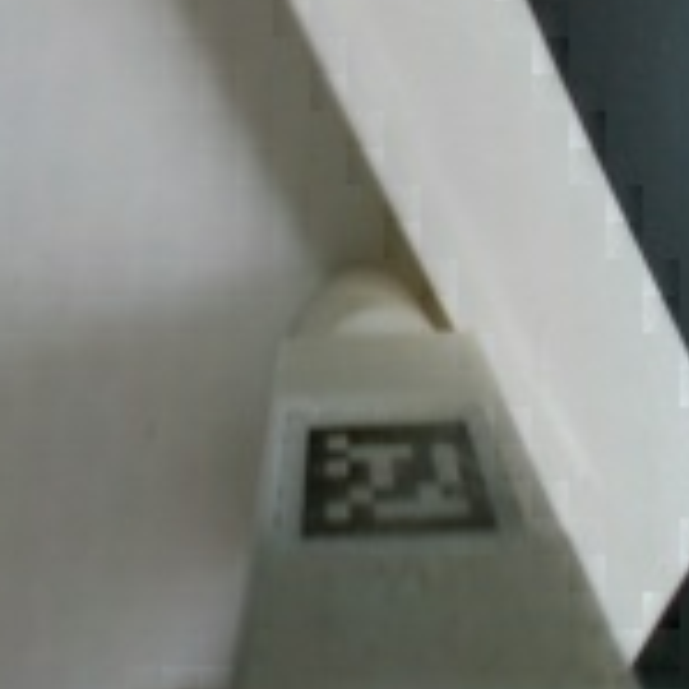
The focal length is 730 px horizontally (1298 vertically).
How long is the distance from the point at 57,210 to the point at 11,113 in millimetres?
12

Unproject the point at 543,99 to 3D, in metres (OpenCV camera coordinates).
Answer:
(0.030, -0.021, 0.111)

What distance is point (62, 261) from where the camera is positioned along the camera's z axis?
13.5 cm

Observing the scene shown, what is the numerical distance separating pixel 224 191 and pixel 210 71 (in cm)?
1.2

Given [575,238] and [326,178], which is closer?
[575,238]

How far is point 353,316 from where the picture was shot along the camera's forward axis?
11.7cm

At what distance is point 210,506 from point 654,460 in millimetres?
81

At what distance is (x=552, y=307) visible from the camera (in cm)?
11.5

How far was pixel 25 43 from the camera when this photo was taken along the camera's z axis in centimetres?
13.0

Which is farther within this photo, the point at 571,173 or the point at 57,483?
the point at 57,483

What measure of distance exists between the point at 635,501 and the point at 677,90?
5.1 centimetres

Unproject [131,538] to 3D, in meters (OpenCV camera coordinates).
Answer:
(-0.041, 0.021, 0.142)

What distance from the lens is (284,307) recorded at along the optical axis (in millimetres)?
139

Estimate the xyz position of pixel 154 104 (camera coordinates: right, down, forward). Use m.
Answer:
(-0.034, -0.024, 0.133)

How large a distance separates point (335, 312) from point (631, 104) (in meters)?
0.065

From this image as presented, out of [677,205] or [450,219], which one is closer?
[450,219]

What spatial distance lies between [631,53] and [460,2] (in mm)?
50

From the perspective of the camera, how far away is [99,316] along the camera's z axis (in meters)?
0.136

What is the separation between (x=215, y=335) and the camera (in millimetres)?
138

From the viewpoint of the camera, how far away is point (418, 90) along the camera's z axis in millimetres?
110

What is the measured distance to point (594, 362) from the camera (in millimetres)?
117
